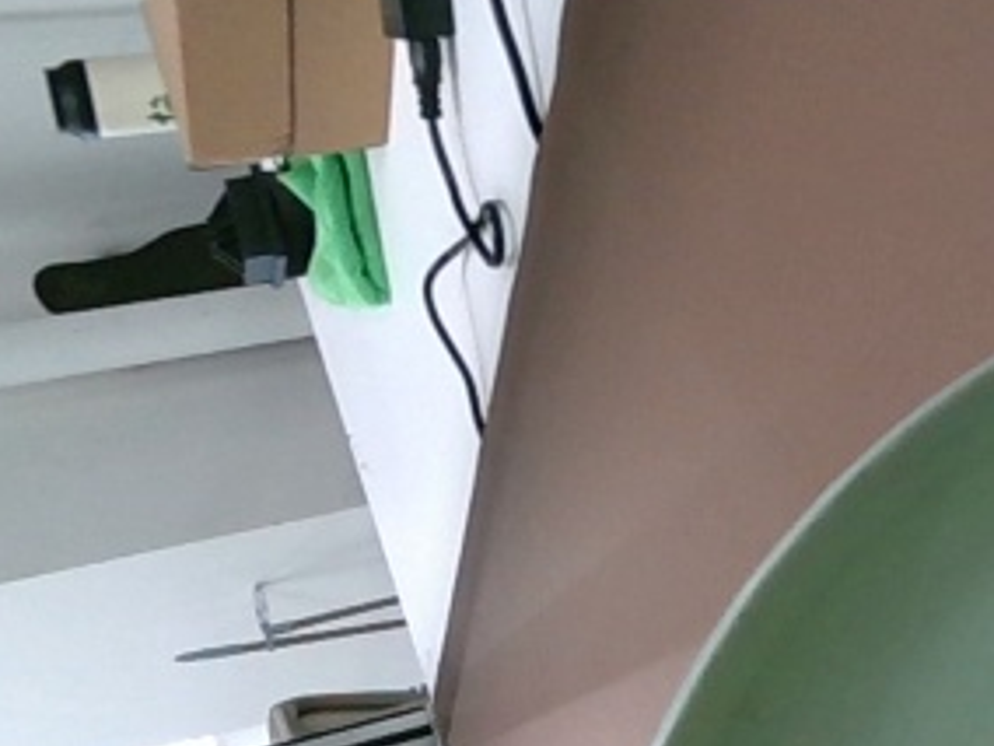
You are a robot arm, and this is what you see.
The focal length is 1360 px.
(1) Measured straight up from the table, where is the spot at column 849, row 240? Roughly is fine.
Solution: Roughly 0 centimeters.
